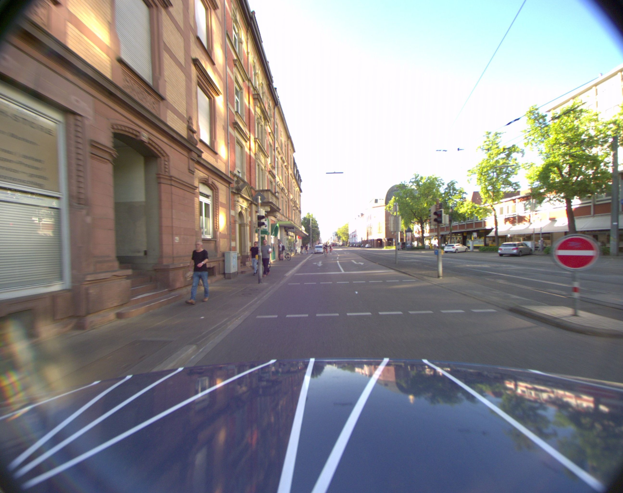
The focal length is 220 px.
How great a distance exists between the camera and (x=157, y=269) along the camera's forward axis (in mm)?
6027

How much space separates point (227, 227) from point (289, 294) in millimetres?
5150

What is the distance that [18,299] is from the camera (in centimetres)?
331

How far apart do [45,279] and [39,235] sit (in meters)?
0.75

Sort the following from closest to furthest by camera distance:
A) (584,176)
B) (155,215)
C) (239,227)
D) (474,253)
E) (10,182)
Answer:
(10,182) < (155,215) < (239,227) < (584,176) < (474,253)

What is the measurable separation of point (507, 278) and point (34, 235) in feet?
47.2

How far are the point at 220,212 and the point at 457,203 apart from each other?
4326 cm

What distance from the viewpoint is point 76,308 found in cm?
387

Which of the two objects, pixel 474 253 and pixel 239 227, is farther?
pixel 474 253

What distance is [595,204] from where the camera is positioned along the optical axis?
915 inches

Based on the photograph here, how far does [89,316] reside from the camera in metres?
4.00

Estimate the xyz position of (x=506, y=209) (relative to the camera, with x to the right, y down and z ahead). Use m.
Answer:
(30.68, -6.17, 34.57)

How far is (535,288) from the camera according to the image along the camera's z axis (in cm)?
757

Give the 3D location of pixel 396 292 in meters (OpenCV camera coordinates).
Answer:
(2.98, 1.54, 7.75)

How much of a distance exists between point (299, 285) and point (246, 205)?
6.41 m

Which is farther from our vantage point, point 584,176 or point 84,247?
point 584,176

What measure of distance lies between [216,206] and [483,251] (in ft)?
120

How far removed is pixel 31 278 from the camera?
3528 millimetres

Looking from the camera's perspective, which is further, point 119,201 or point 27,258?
point 119,201

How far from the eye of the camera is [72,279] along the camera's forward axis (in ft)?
12.7

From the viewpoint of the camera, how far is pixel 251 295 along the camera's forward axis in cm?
774

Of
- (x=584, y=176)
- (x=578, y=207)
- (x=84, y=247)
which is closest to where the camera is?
(x=84, y=247)

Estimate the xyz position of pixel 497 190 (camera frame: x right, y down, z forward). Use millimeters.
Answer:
(26140, -8267, 30886)
